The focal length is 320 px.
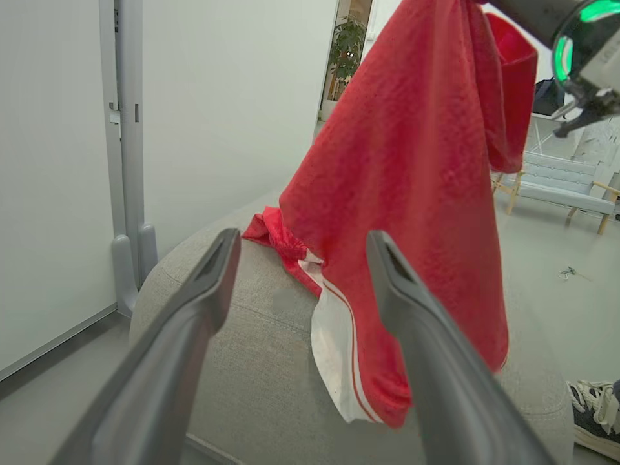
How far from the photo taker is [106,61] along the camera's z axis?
1.619 ft

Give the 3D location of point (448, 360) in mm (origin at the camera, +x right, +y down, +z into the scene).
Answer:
(28, 25, 64)

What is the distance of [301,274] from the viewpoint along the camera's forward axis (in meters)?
0.382

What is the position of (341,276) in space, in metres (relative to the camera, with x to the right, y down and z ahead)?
(0.030, 0.042, 0.302)

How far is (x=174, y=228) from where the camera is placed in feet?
2.567

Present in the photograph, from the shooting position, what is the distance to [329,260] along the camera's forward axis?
0.990 feet

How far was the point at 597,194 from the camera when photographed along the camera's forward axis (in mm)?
2123

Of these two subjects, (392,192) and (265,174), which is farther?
(265,174)

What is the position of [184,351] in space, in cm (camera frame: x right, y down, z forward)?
(-2.7, 2.5, 6.6)

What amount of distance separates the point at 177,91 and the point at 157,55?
0.085 m

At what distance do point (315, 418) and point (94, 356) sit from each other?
1.770 feet

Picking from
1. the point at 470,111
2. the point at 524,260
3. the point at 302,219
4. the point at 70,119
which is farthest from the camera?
the point at 524,260

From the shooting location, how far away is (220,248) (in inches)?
3.72

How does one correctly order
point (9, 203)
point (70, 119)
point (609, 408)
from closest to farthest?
point (9, 203), point (70, 119), point (609, 408)

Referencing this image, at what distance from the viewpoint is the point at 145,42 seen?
0.545 meters

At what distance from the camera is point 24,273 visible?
46.9 cm

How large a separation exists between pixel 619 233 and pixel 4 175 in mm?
3293

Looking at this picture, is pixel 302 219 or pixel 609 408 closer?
pixel 302 219

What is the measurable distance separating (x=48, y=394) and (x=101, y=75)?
0.572 metres

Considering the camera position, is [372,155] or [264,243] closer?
[372,155]

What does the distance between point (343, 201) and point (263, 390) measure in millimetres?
230

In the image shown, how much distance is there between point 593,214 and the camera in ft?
8.451

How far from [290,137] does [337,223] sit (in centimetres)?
103.9
